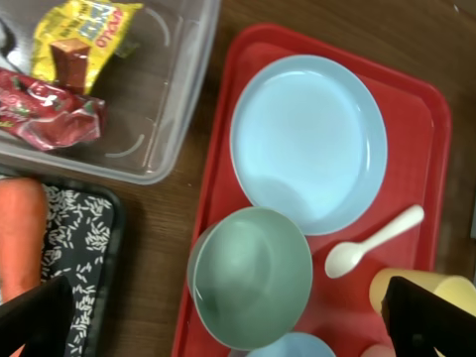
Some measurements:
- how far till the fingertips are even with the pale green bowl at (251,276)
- 17.7 cm.
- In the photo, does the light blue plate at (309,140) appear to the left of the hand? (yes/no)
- No.
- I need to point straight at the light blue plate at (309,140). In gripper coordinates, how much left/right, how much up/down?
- 8.5 cm right; 4.3 cm down.
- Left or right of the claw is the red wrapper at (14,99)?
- Left.
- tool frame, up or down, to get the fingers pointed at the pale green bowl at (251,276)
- Down.
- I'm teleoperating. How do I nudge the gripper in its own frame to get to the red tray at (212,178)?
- 1.8 cm left; 6.5 cm down; 21.0 cm forward.
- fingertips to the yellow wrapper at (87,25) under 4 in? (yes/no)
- No.
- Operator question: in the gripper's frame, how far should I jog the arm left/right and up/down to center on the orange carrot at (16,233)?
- 15.7 cm left; 6.6 cm down.
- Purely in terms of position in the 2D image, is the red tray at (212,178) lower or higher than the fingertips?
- Higher.
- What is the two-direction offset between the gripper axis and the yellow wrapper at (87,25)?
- 11.3 cm left; 7.1 cm up.
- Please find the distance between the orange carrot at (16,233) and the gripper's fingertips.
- 20.9 cm.
